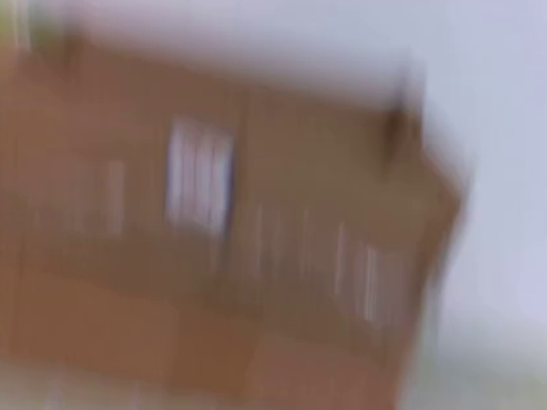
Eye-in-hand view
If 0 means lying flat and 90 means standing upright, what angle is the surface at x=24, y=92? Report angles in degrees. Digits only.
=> 88
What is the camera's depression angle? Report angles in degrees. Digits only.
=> 25
